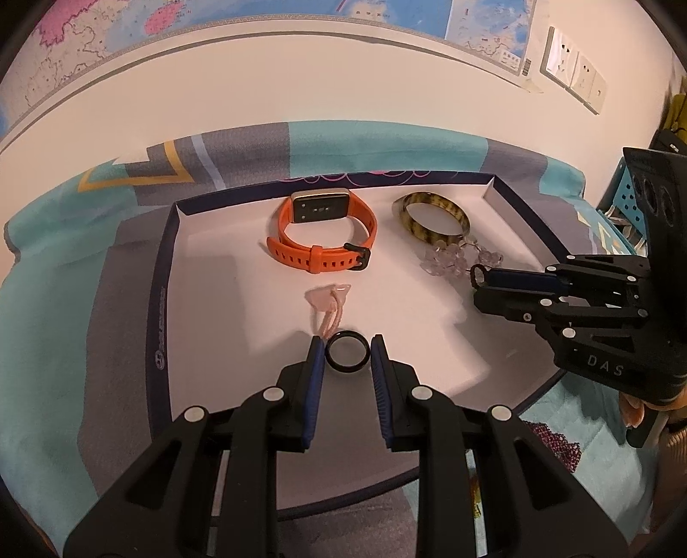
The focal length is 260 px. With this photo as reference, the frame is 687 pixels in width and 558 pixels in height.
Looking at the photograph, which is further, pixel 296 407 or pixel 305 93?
pixel 305 93

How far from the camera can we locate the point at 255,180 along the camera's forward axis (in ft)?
0.79

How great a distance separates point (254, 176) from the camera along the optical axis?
0.773 ft

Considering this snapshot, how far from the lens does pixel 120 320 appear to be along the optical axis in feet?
0.39

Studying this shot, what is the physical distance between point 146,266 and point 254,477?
0.546 feet

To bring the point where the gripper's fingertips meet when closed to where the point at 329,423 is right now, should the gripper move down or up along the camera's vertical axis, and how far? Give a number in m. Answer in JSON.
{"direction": "down", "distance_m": 0.033}

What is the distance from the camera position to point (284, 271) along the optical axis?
15.9 cm

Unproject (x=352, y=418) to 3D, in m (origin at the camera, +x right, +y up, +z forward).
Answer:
(0.003, -0.066, 0.110)

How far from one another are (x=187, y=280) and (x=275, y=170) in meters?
0.14

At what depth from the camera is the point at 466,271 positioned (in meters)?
0.17

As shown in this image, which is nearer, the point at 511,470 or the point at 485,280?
the point at 511,470

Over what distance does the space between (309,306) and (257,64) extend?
0.22 m

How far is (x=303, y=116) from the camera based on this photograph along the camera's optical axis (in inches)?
8.80

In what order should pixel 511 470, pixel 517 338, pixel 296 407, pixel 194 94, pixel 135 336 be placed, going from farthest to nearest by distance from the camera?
1. pixel 194 94
2. pixel 517 338
3. pixel 135 336
4. pixel 296 407
5. pixel 511 470

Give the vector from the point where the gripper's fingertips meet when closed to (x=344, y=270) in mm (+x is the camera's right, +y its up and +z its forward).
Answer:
(-1, 39, 34)

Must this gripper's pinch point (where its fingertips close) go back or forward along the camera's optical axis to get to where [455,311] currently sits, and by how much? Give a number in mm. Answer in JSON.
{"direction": "forward", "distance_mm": 24}

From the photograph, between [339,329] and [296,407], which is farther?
[339,329]

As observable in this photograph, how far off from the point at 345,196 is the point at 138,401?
0.606ft

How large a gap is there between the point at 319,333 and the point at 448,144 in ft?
0.87

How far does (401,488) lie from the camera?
0.09 m

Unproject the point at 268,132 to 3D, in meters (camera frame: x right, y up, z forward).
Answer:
(-0.071, 0.134, 0.212)

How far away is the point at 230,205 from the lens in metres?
0.17

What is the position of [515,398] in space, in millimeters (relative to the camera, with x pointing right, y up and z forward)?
(100, -72, 119)

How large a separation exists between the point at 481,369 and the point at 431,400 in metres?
0.08

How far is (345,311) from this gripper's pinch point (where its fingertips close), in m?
0.02

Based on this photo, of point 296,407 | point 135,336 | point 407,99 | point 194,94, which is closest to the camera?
point 296,407

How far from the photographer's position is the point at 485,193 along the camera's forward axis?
0.25 m
